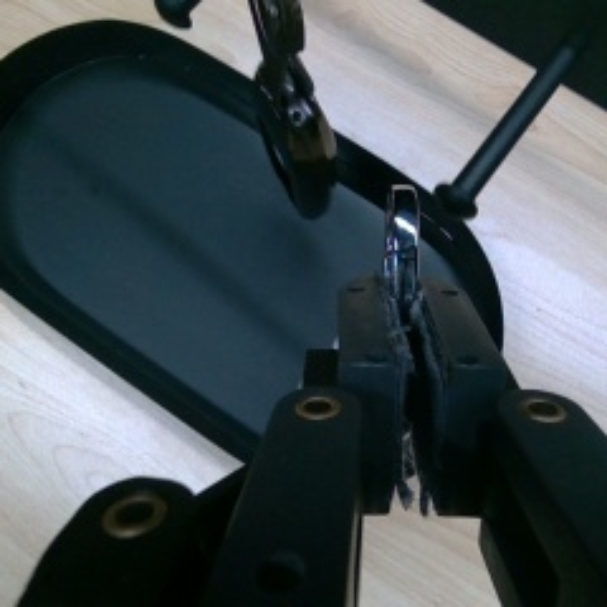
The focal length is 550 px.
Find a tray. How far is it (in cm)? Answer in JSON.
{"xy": [107, 213], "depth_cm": 29.4}
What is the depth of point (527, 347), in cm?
28.3
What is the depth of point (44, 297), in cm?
28.7
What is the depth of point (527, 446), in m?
0.07
